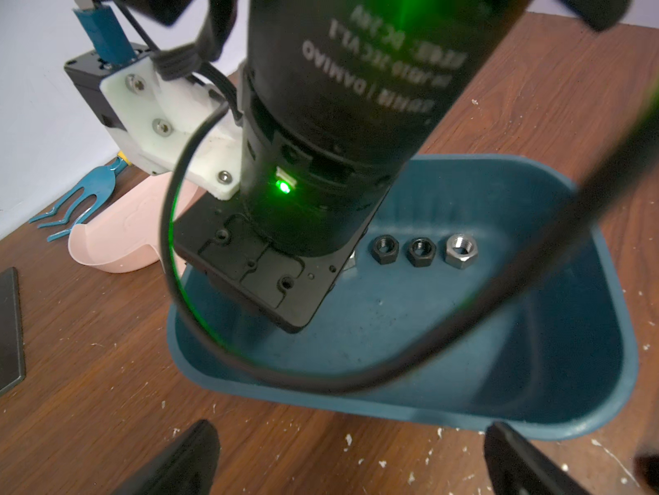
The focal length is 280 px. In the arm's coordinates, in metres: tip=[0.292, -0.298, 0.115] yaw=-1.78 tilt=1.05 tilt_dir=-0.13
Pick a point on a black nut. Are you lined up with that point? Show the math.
Black nut: at (386, 244)
Going straight down, the gripper lands at: (368, 444)
Offset right in the picture ≈ 0.022 m
Offset up in the picture ≈ 0.139 m
Picture right, in the arm's axes = (cos(yaw), sin(yaw)) = (cos(-1.78), sin(-1.78)) = (-0.208, -0.978)
Picture up, in the arm's axes = (-sin(yaw), cos(yaw)) = (0.978, -0.208)
Move = offset right * picture right + offset up * picture up = 0.022 * (-0.208, -0.978) + 0.139 * (0.978, -0.208) = (0.131, -0.050) m
New position = tip + move = (0.292, -0.298) + (0.131, -0.050) = (0.423, -0.348) m
Length of the move = sqrt(0.131^2 + (-0.050)^2) = 0.140 m
Lined up (within 0.02 m)? 0.140 >= 0.02, so no
